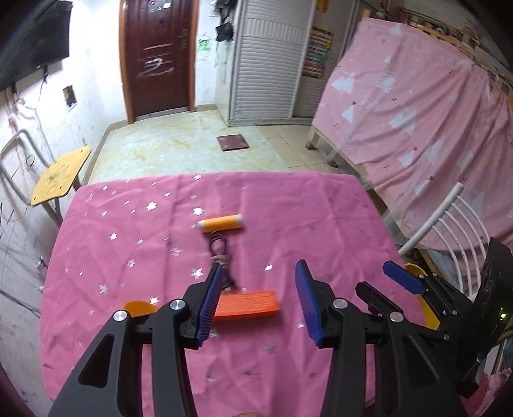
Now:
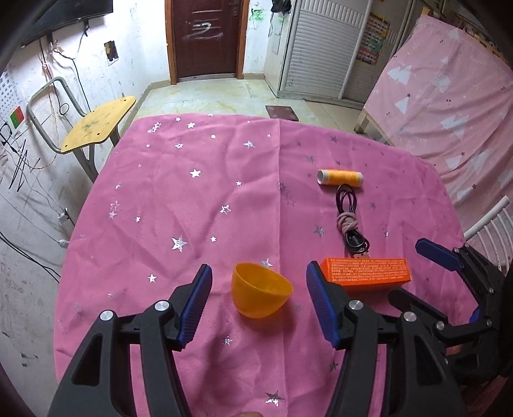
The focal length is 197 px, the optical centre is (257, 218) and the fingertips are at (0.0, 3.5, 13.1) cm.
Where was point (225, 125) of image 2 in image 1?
[137, 189]
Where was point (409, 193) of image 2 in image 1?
[309, 218]
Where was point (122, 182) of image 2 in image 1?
[71, 245]
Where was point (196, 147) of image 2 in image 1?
[116, 213]
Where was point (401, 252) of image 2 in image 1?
[283, 281]
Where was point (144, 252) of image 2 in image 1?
[87, 295]
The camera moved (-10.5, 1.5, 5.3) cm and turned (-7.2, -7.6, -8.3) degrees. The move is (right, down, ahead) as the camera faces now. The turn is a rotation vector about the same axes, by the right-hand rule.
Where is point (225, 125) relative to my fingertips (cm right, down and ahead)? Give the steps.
Match in image 1: (137, 189)
Lens distortion: too large to triangulate
Depth ~ 23.7 cm
Right of the camera ~ -4.3 cm
Down from the camera ~ -12.3 cm
Offset = (right, down, depth) - fingertips = (-4.3, -12.3, 23.7) - (0.0, 3.5, 13.1) = (-4.3, -15.8, 10.6) cm
Would closing now pinch that exact spot? no
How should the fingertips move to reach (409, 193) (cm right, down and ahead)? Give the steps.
Match in image 1: (309, 218)
Lens distortion: too large to triangulate
Depth ~ 22.5 cm
Right of the camera ~ 22.3 cm
Down from the camera ~ -3.7 cm
Offset = (right, down, depth) - fingertips = (22.3, -3.7, 22.5) - (0.0, 3.5, 13.1) = (22.3, -7.2, 9.4) cm
Would closing now pinch that exact spot? no
